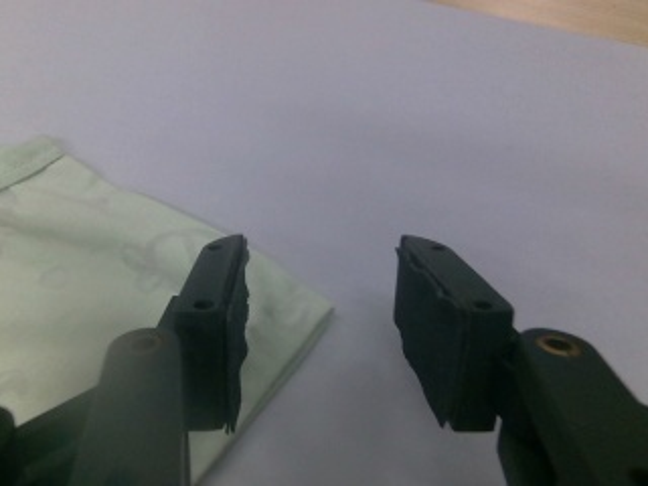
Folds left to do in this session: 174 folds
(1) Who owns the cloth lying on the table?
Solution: Can't tell from the photo.
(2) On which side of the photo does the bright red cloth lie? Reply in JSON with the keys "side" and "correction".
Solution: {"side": "left", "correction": "The cloth is pale green, not bright red."}
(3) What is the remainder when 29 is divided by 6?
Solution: 5
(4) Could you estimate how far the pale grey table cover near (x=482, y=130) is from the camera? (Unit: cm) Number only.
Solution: 15.8
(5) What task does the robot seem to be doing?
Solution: It seems to be handling or folding a piece of fabric on a table.
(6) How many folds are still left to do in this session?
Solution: 174 folds
